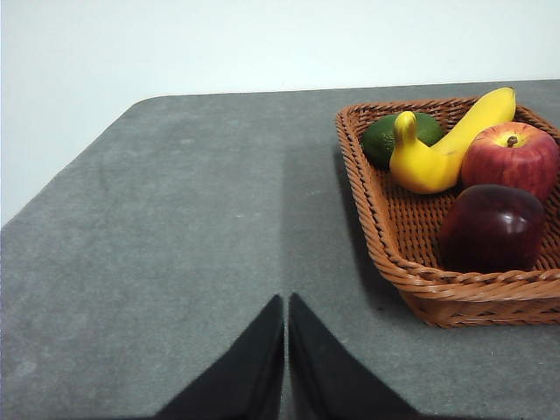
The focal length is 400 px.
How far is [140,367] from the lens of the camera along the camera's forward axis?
24.1cm

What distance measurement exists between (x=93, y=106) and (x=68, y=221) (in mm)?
417

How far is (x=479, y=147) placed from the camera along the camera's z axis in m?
0.321

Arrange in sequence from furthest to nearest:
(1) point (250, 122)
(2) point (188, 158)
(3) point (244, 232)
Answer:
(1) point (250, 122) > (2) point (188, 158) > (3) point (244, 232)

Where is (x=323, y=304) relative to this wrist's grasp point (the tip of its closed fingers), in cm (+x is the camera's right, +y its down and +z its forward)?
(2.5, 3.6, 15.4)

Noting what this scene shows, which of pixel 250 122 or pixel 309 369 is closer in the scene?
pixel 309 369

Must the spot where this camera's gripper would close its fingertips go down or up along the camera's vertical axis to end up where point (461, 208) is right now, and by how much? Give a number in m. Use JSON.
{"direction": "up", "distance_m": 0.031}

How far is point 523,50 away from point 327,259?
60.1 centimetres

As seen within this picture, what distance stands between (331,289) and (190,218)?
0.159 m

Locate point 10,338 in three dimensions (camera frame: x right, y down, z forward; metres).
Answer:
(-0.183, 0.085, 0.264)

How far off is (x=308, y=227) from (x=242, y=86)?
0.430m

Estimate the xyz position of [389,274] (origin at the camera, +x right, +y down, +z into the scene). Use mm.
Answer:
(56, 35, 215)

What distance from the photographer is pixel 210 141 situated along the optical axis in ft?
1.752

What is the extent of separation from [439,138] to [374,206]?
16.6 centimetres

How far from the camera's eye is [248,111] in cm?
63.4

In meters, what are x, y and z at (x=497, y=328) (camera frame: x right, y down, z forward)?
(0.134, 0.075, 0.254)

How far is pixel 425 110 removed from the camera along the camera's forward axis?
43.1 centimetres

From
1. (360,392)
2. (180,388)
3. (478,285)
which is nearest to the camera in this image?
(360,392)

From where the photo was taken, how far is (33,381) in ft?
0.773

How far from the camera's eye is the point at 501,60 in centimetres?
68.5

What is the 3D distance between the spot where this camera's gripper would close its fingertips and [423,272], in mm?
111

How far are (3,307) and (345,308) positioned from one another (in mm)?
245

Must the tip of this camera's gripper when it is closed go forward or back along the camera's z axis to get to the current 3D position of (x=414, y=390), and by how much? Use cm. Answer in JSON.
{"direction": "forward", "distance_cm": 9.8}

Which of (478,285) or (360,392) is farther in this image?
(478,285)

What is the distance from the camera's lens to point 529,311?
237 mm

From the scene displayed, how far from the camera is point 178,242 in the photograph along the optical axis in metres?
0.344

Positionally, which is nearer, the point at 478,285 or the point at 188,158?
the point at 478,285
